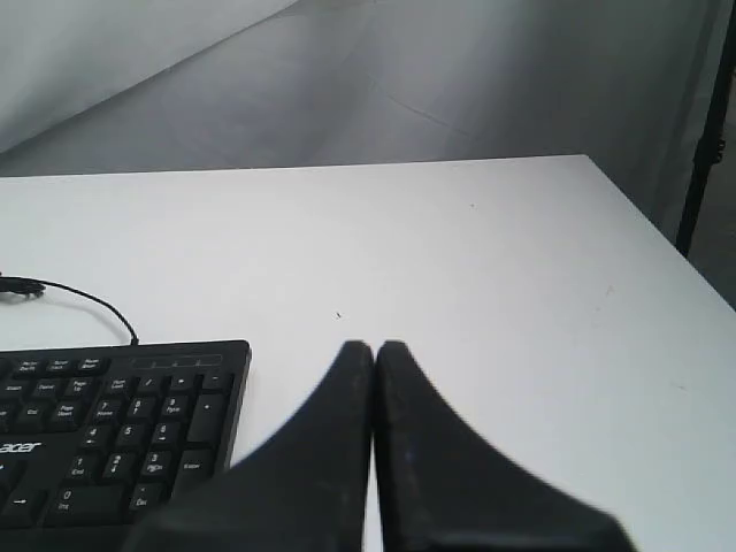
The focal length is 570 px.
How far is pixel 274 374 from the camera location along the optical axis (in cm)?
38.7

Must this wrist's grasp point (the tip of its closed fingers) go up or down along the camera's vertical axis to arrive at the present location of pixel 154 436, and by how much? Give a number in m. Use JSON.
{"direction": "down", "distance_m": 0.066}

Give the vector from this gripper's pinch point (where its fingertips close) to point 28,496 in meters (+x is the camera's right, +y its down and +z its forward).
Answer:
(-0.171, 0.088, 0.165)

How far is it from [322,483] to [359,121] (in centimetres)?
87.3

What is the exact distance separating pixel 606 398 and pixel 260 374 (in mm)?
227

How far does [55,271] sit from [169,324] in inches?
5.73

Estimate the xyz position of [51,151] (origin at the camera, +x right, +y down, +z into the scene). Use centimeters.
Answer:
(-49.2, -15.9, 89.0)

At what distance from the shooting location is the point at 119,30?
80.0 centimetres

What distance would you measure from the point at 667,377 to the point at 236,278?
1.101 ft

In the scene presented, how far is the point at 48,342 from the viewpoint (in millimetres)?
422

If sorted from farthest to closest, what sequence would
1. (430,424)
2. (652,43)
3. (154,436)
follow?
(652,43), (154,436), (430,424)

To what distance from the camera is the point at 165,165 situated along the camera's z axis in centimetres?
91.8

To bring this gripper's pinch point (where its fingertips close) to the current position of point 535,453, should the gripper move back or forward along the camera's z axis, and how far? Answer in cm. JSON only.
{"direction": "forward", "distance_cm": 21.0}

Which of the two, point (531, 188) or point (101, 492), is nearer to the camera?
point (101, 492)

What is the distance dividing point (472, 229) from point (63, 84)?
653 mm

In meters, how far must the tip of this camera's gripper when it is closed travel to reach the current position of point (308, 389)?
0.264

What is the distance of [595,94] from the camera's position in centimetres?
90.8

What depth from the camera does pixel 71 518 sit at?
0.905 feet

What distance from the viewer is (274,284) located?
0.480m

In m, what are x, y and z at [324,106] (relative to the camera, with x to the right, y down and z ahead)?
(-0.066, -0.230, 0.887)

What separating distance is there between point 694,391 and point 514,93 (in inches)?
24.70

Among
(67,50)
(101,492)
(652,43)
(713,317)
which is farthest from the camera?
(652,43)

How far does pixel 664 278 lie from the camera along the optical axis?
477 mm

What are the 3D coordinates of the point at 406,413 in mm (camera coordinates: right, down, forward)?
(6, 24, 85)

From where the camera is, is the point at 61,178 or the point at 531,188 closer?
the point at 531,188

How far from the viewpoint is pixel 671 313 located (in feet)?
1.437

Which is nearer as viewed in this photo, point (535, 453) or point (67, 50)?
point (535, 453)
